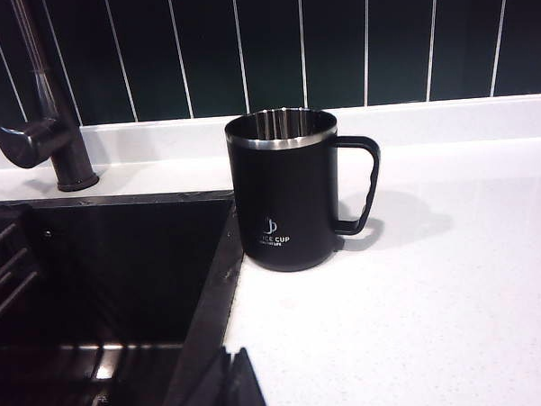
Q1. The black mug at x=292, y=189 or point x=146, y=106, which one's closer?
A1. Should be the black mug at x=292, y=189.

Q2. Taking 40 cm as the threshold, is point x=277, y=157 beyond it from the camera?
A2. no

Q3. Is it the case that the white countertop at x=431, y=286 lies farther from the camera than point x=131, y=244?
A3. no

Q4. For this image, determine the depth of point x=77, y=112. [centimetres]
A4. Point x=77, y=112 sits about 56.6 cm away.

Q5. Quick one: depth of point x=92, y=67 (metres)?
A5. Approximately 0.538 m.

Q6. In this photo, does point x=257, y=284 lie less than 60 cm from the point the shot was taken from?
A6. yes

